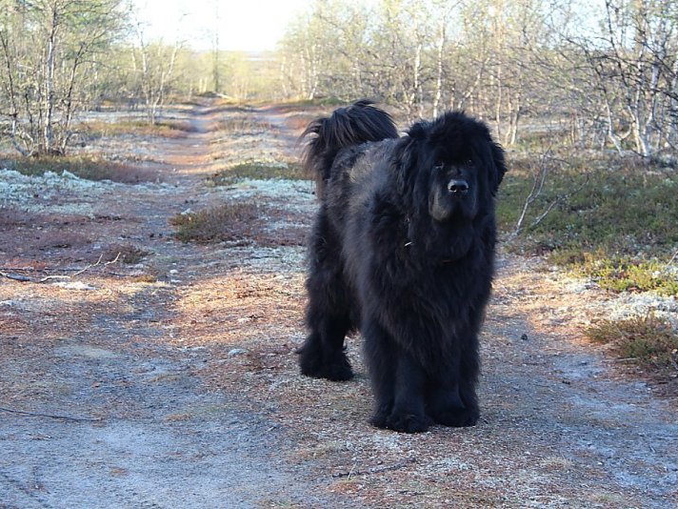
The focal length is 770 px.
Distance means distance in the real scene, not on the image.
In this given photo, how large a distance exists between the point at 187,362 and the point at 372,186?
2377 millimetres

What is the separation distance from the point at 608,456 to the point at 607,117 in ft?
51.7

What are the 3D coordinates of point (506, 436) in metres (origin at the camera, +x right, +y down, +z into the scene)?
(1.03, 1.11, 4.72)

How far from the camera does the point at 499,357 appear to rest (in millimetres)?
6829

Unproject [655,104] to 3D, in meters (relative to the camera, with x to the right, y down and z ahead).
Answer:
(6.86, -3.25, 16.61)

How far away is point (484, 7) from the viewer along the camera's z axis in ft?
80.5

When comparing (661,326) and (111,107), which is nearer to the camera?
(661,326)

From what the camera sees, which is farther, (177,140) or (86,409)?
(177,140)

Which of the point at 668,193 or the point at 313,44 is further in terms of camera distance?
the point at 313,44

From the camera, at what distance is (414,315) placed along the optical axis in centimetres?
474

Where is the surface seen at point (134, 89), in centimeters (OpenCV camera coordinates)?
(-1355, -1096, 5135)

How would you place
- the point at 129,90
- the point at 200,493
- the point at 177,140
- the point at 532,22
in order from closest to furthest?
the point at 200,493 → the point at 532,22 → the point at 177,140 → the point at 129,90

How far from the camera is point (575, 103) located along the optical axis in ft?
61.4

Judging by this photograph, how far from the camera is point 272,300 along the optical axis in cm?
857

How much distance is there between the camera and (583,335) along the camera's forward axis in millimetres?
7538

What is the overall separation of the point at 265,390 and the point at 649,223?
8.07 metres

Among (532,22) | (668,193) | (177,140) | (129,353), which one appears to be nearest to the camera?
(129,353)

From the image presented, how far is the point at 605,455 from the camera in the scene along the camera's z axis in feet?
14.5

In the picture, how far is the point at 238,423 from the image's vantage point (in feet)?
16.1

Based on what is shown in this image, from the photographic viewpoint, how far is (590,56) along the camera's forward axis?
15650 mm

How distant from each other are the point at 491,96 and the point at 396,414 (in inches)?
959

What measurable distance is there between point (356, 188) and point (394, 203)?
0.79 meters

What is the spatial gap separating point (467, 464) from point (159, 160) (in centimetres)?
2519
